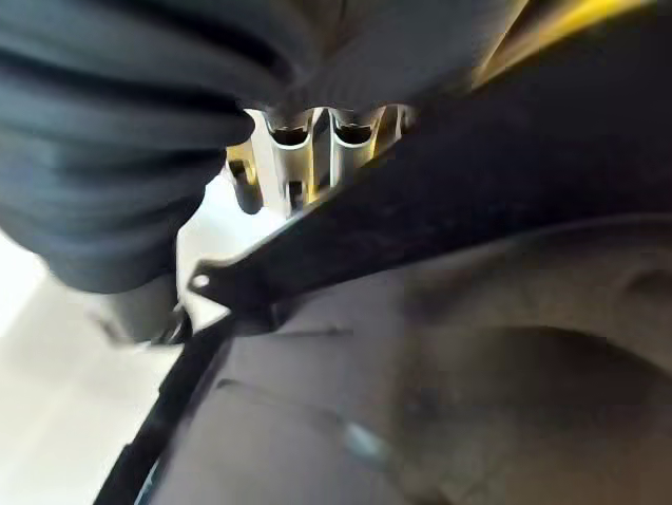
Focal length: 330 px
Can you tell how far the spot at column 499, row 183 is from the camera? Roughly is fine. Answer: 0.10 meters
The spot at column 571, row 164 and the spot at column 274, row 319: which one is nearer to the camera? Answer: The spot at column 571, row 164
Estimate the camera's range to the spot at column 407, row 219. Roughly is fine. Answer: 0.11 meters
